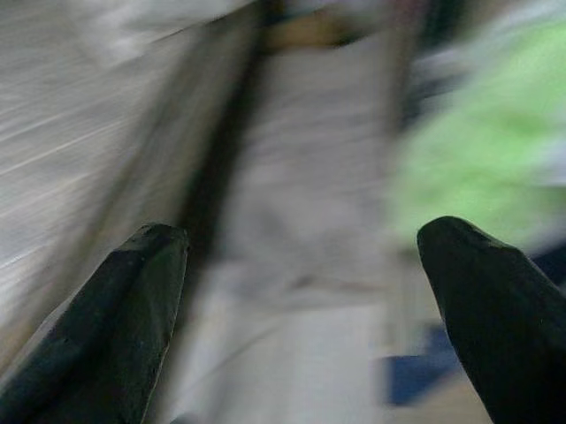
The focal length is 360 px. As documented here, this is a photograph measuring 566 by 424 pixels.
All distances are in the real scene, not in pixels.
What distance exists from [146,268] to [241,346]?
0.795 m

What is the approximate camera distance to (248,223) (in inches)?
37.05

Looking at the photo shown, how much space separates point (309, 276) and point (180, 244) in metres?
0.791

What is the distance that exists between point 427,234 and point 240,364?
30.62 inches

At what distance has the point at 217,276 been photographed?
87.3 centimetres

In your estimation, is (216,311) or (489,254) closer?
(489,254)

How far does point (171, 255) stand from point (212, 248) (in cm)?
84.3

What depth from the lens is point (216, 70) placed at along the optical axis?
864mm

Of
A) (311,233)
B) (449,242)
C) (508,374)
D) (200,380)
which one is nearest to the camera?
(508,374)

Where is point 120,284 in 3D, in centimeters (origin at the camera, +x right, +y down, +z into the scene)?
(-3.0, 1.4, 6.5)

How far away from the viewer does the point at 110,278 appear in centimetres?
6.7

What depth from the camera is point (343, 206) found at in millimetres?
956

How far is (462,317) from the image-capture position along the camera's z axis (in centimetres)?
8.1

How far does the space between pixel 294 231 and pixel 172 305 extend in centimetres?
83.5

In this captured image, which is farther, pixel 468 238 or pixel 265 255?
pixel 265 255

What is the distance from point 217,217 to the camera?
0.950 m

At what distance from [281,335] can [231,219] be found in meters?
0.327

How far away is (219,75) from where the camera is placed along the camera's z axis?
0.874 metres

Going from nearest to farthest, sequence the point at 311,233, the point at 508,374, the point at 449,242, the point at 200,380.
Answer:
1. the point at 508,374
2. the point at 449,242
3. the point at 200,380
4. the point at 311,233

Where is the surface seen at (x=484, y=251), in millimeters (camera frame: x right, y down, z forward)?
(43, 9, 75)

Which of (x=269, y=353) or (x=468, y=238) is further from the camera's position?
(x=269, y=353)

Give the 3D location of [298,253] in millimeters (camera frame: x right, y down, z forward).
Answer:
(36, 115, 892)

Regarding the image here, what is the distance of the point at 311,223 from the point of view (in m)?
0.933
